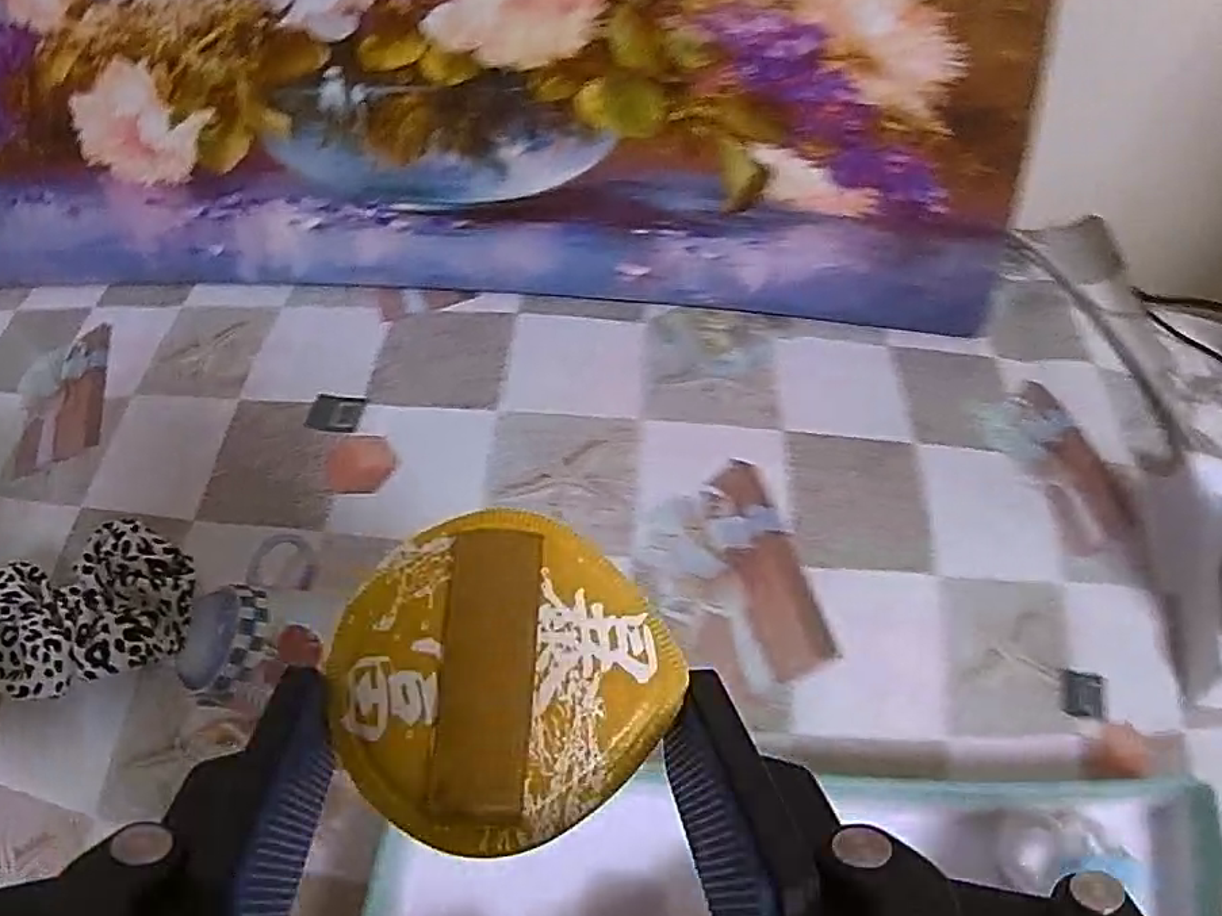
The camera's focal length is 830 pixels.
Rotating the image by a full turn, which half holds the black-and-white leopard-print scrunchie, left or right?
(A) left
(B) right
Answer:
(A) left
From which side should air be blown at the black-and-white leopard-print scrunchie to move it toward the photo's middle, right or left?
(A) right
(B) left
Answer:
(B) left
